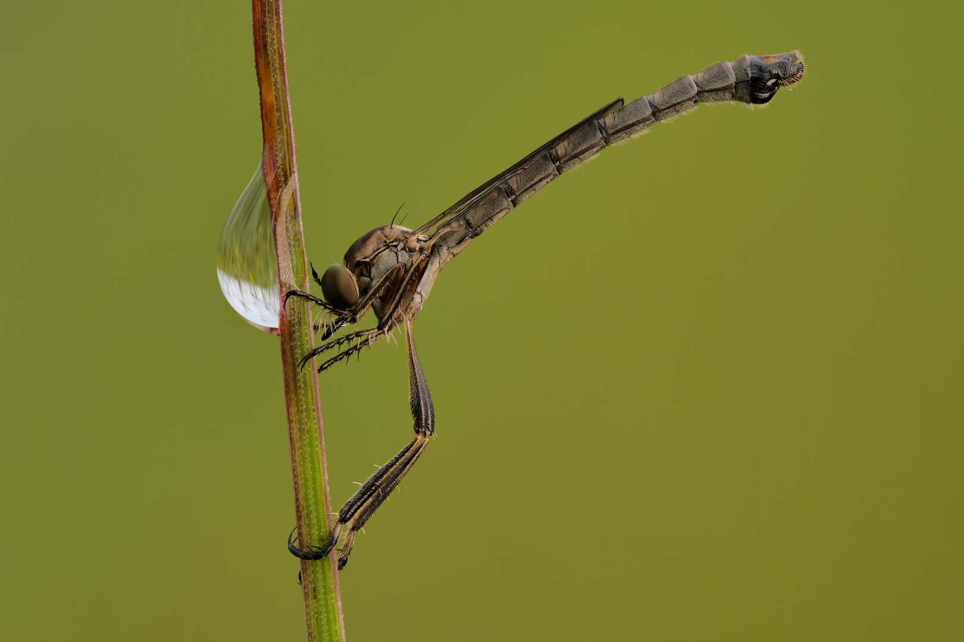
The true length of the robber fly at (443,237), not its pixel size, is 17 millimetres.
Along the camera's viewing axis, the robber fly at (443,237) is 24 millimetres out.
